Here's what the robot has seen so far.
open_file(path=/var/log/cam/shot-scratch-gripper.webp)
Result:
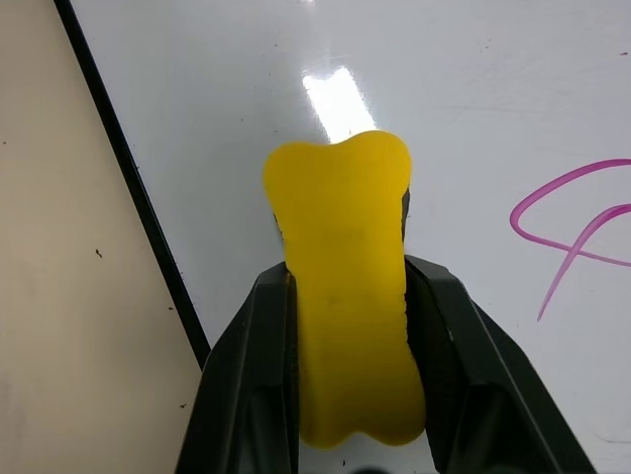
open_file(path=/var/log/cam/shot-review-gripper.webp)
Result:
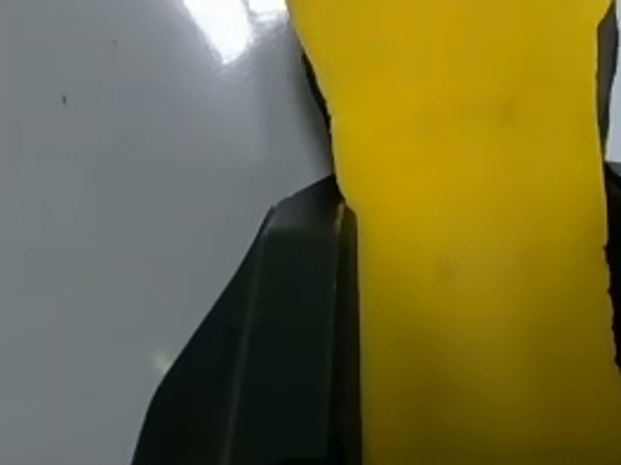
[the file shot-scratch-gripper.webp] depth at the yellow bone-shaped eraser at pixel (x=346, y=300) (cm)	7.9
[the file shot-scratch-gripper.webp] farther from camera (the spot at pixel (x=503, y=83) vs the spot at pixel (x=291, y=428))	spot at pixel (x=503, y=83)
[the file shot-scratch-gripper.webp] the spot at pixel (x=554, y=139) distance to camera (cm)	12.4
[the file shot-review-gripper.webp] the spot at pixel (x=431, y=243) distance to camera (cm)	8.6
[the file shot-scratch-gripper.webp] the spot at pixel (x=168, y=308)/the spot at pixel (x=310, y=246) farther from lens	spot at pixel (x=168, y=308)
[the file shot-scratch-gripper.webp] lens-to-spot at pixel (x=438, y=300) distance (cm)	7.2
